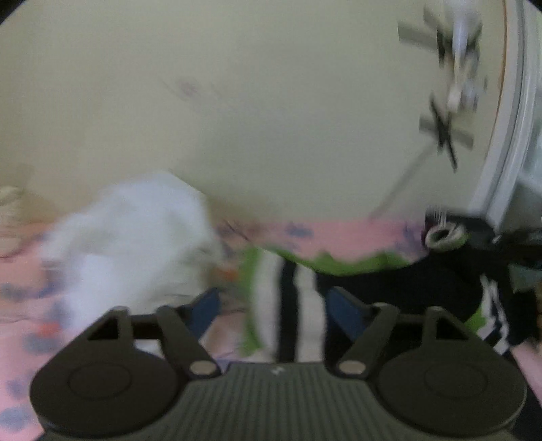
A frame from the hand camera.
**i need the depth for the spot at pixel <329, 120>
No need to be exact.**
Approximately 377 millimeters.

**Tell me the distance from the camera to the spot at pixel <249, 102>. No need to be exact.**
Approximately 330 millimeters.

**How far into the scene is the spot at pixel <335, 183>, counting from the camera? No need to be exact.**
Approximately 444 millimeters.

**how far away is the spot at pixel <451, 166> from the camera in this shot
No need to be exact.**
Approximately 501 millimeters.

**Quick one: depth of the spot at pixel <111, 119>? No need to be exact.**
Approximately 279 millimeters.

